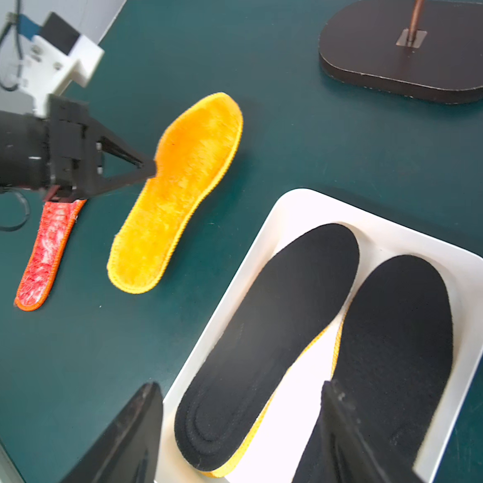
Input: If a crop mistakenly cut the red white-speckled fabric insole at (60, 213) out of the photo, which half was removed, left or right?
A: left
B: right
Output: A
Input: Suppose the red white-speckled fabric insole at (60, 213) gets nudged to the right in the picture; would it end up more centred?
A: no
B: yes
Output: B
